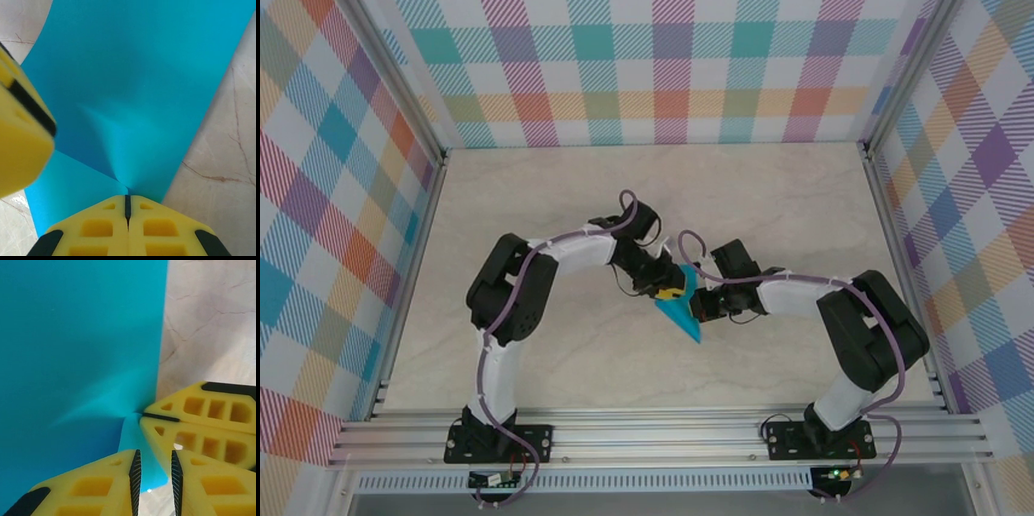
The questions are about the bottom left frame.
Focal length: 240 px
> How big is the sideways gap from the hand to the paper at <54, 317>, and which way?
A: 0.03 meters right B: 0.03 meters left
B: 0.03 meters left
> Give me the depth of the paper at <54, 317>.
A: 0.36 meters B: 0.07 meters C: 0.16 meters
B: 0.07 meters
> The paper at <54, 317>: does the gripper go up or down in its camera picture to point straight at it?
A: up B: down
A: up
